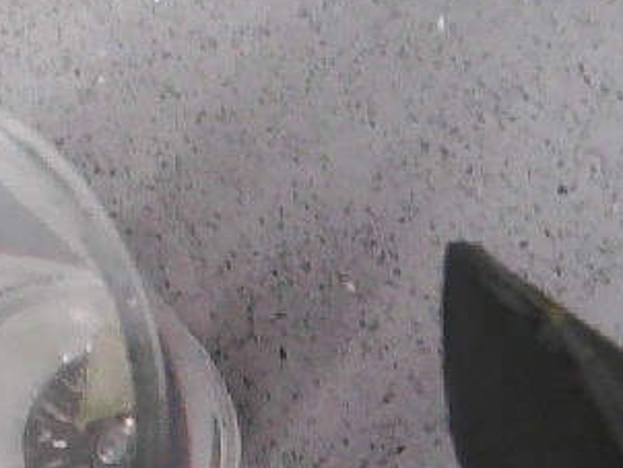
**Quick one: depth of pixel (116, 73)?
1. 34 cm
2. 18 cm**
1

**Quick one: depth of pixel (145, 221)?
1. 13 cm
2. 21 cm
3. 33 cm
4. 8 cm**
3

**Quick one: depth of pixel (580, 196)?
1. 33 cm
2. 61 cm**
1

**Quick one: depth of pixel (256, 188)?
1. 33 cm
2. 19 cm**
1

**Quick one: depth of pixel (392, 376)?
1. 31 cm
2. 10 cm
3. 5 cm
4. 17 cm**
1

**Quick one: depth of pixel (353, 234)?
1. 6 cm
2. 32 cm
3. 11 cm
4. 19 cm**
2

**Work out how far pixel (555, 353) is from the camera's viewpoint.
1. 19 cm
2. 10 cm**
2

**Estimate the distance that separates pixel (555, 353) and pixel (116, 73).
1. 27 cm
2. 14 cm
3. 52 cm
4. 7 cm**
1

